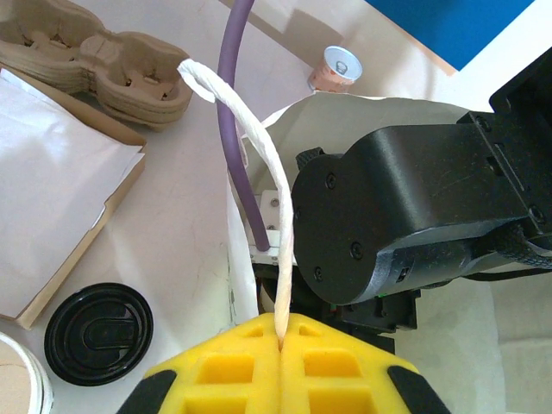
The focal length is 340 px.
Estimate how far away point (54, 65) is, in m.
0.35
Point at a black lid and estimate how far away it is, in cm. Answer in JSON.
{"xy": [100, 329], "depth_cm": 32.1}
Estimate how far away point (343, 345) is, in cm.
7.3
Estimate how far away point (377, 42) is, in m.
0.62
